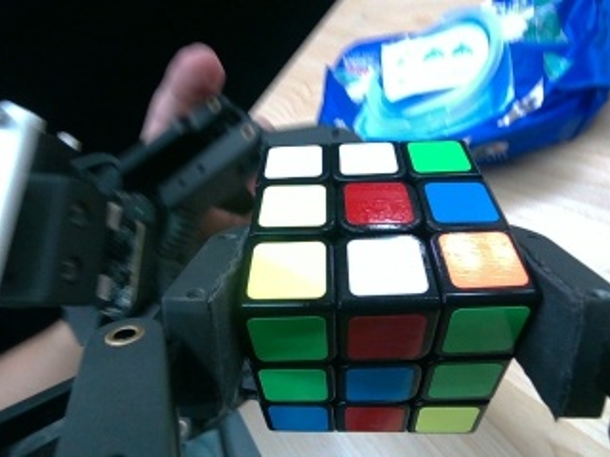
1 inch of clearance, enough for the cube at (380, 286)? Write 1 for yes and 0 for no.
0
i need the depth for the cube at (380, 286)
About 3 inches from the camera.
